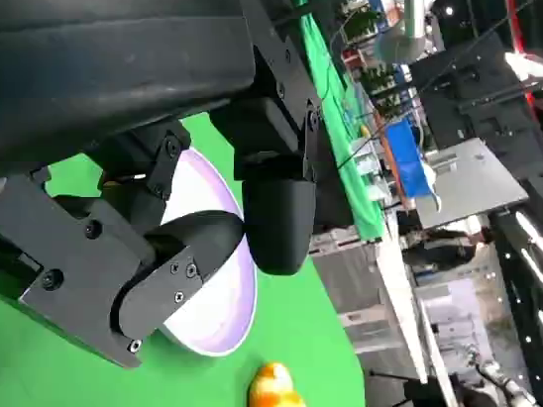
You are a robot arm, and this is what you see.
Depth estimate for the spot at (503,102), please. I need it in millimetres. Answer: ~2167mm
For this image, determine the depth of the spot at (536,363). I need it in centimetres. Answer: ~397.4cm
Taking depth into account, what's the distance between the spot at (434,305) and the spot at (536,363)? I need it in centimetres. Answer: ~169.9cm
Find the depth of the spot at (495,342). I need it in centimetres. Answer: ~396.9cm
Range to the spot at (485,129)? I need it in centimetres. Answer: ~220.8cm
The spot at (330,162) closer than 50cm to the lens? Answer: no
